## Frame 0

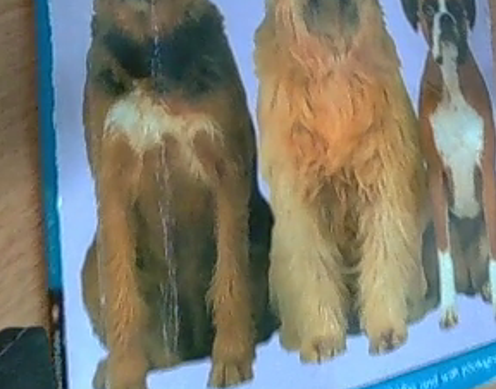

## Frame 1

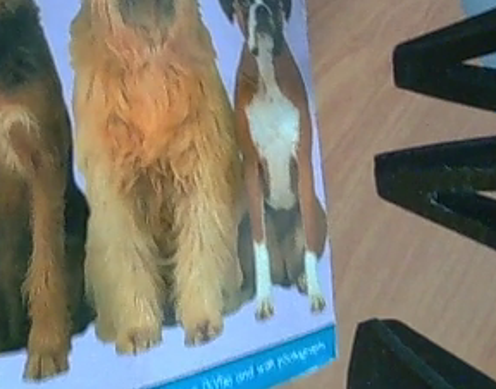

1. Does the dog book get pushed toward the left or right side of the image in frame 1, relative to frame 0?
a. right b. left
b
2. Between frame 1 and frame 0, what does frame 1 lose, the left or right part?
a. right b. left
b
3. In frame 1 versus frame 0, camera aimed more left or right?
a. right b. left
a
